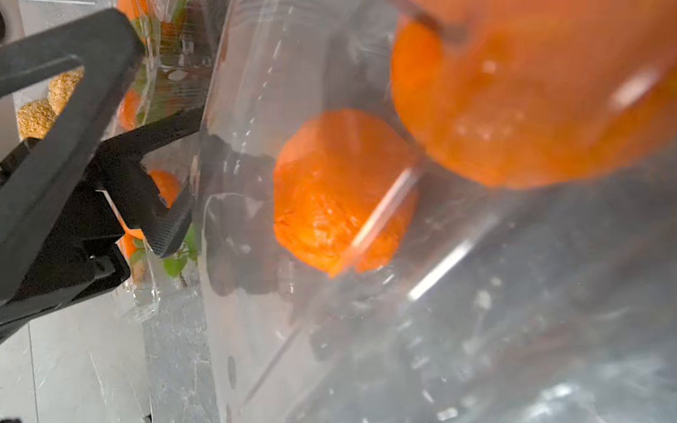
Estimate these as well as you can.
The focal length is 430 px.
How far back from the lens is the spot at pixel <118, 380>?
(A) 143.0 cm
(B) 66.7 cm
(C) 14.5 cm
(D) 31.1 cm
B
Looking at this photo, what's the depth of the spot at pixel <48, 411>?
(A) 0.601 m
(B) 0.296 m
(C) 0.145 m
A
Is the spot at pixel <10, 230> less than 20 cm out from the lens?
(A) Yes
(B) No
A
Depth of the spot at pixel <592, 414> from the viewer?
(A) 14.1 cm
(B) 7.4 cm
A
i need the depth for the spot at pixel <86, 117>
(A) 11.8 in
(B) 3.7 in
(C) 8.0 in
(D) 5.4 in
B
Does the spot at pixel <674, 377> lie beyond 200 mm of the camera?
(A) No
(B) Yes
A
